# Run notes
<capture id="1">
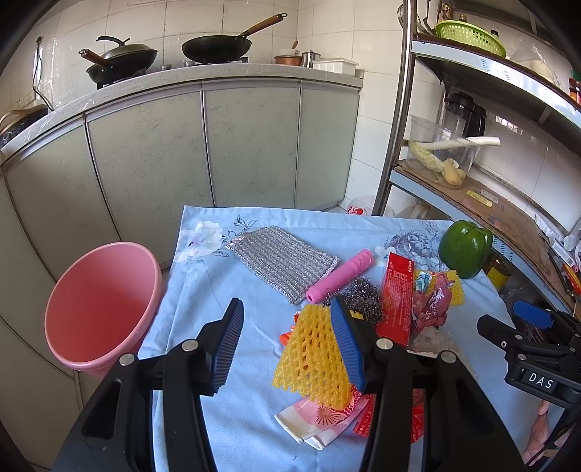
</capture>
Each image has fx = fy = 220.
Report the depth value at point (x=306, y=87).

74.4 centimeters.

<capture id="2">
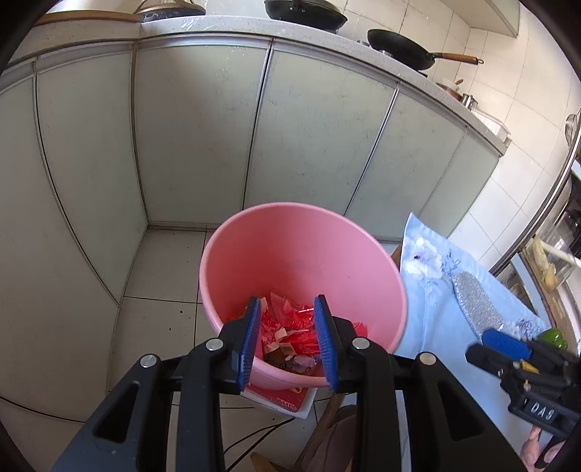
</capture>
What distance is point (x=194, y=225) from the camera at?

81.7 centimeters.

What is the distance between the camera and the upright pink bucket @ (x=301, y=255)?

34.1 centimeters.

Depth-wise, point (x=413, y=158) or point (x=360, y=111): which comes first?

Point (x=360, y=111).

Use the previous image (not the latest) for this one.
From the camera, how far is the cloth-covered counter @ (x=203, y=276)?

26.5 centimeters.

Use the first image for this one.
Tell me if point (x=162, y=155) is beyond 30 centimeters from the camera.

Yes.

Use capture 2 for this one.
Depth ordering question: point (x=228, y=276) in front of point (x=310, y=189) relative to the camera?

Yes.

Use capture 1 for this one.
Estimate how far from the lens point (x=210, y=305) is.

24.4 centimeters.

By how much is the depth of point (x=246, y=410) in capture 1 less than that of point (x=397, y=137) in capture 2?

47.7 centimeters.

